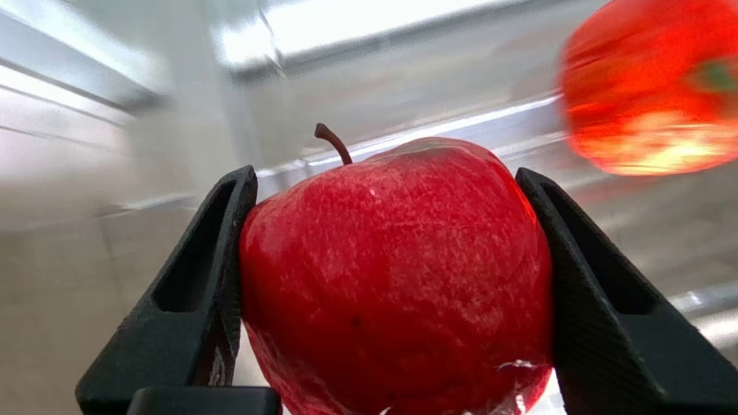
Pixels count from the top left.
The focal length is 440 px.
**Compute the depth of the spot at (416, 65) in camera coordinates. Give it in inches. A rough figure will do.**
11 in

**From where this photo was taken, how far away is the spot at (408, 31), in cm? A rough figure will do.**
27 cm

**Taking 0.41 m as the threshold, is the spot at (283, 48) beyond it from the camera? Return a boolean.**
false

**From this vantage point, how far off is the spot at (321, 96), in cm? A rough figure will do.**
28 cm

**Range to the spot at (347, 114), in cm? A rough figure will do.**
28 cm

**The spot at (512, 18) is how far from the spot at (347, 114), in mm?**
120 mm

